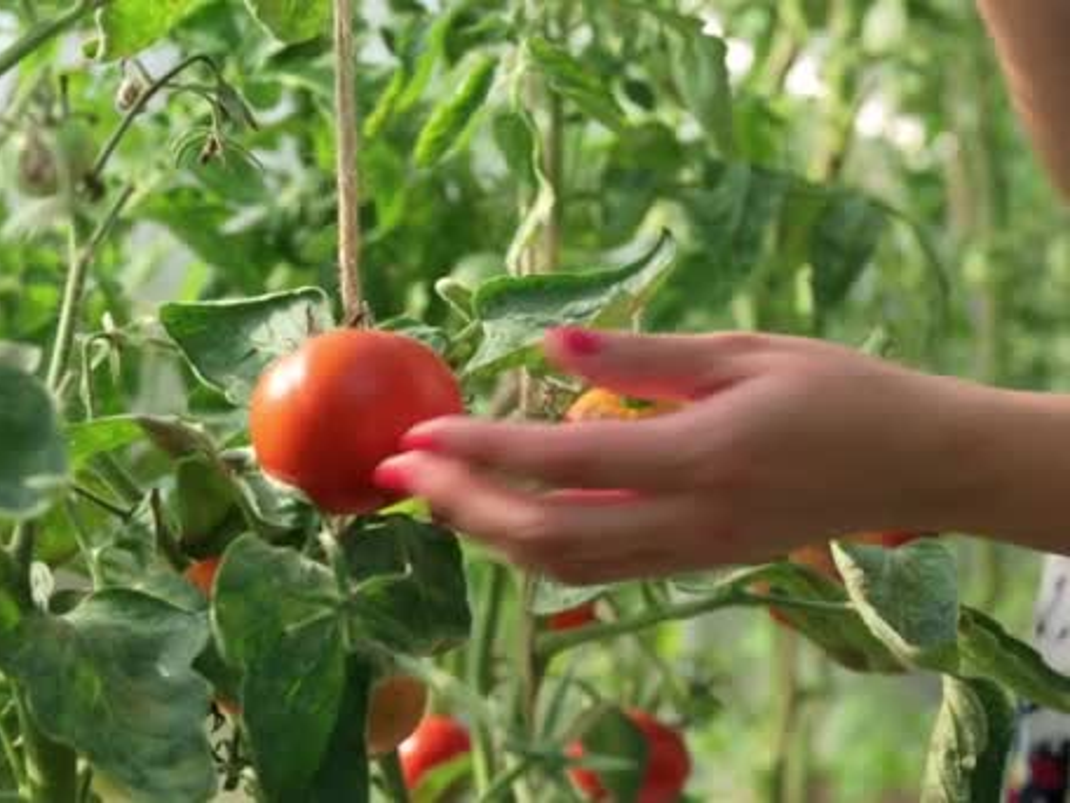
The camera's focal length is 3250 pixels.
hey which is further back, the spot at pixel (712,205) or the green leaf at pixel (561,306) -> the spot at pixel (712,205)
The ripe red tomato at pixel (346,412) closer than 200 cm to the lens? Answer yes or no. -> yes
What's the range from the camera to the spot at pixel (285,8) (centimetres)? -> 116.7 cm
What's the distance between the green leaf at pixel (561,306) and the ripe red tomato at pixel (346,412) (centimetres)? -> 11.1 cm
